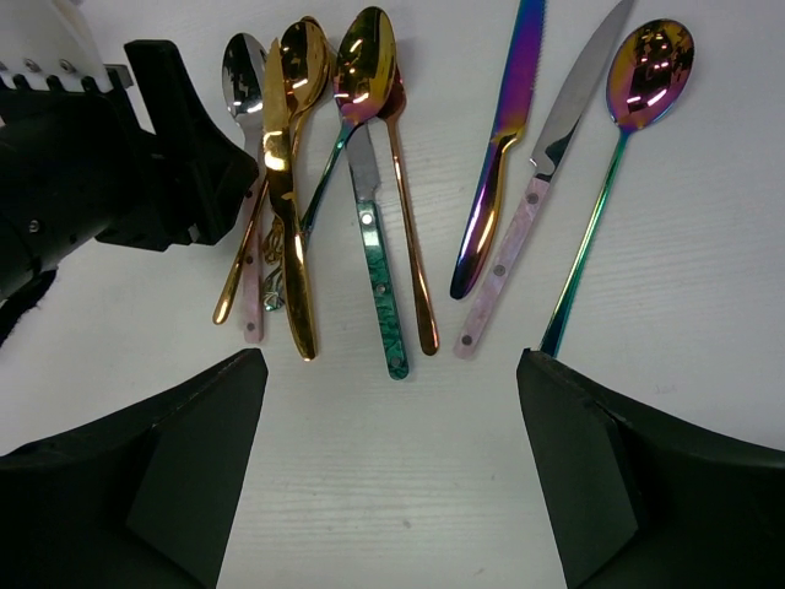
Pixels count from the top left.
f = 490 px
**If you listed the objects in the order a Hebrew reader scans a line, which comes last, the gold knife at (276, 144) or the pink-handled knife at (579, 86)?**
the gold knife

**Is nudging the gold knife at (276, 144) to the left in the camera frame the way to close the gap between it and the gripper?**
no

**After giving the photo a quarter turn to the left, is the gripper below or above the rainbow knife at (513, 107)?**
below

